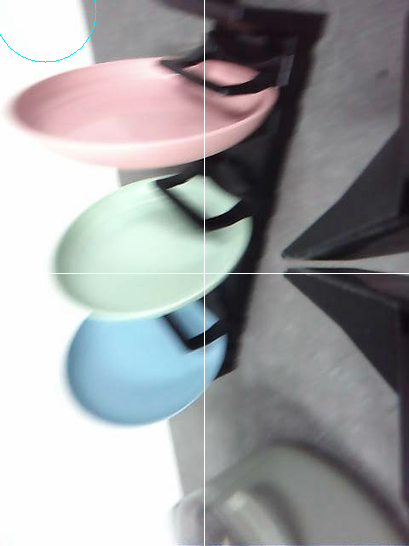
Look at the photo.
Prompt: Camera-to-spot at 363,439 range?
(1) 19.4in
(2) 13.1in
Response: 2

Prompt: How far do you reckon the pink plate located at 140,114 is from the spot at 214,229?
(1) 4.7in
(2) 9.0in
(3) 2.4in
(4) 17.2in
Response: 1

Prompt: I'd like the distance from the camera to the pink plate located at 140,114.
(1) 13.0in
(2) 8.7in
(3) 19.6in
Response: 1

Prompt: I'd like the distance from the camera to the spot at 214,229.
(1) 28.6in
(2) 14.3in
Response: 2

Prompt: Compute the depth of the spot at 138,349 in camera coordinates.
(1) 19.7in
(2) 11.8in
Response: 1

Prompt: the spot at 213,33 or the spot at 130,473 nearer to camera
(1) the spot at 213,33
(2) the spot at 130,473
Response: 1

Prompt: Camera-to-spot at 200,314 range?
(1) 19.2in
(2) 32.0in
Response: 1

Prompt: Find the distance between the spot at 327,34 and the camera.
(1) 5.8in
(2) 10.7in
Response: 2

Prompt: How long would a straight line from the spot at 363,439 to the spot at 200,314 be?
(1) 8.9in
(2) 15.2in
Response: 1

